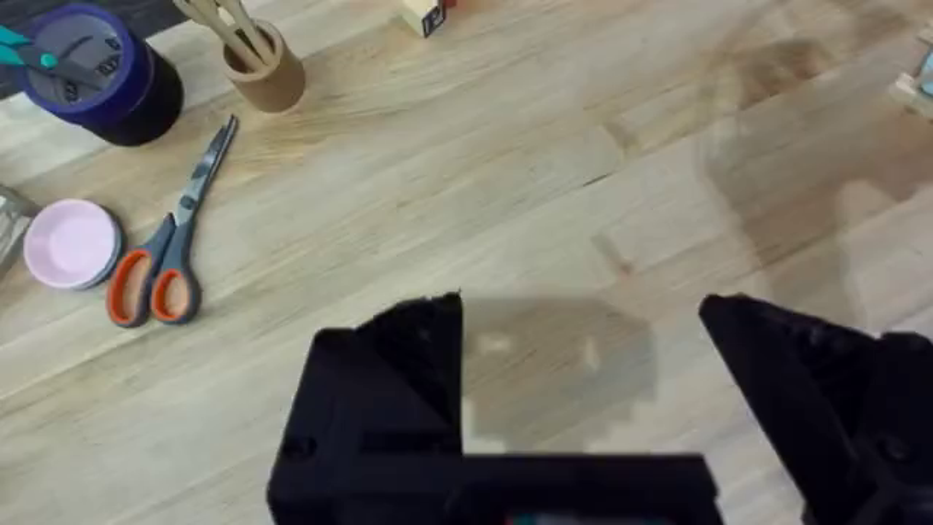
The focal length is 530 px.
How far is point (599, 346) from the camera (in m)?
0.456
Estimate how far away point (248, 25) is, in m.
0.443
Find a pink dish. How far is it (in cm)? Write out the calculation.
Location: (73, 242)
Edges: (73, 199), (73, 289)
Apparent span = 289 - 199 = 90 px
Actual span: about 8.1 cm
Distance = focal length * actual span / apparent span = 530 * 8.1 / 90 = 47.7 cm
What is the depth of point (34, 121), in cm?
50.5
